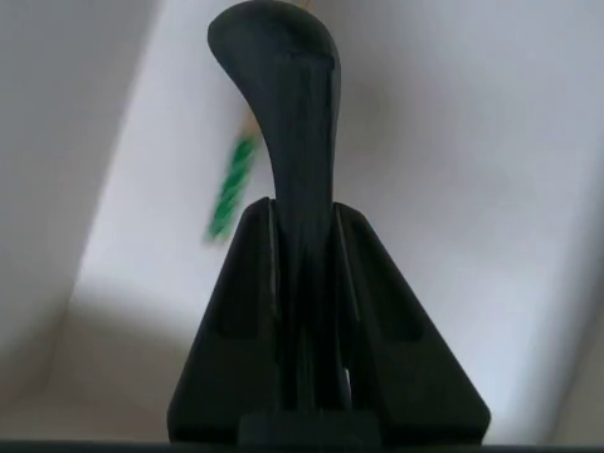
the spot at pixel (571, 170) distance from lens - 11.0 in
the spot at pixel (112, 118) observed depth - 10.5 in
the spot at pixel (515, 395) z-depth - 11.7 in
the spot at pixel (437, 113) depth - 11.1 in
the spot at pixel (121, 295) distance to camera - 11.6 in
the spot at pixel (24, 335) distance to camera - 10.0 in
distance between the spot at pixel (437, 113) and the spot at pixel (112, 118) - 8.6 in
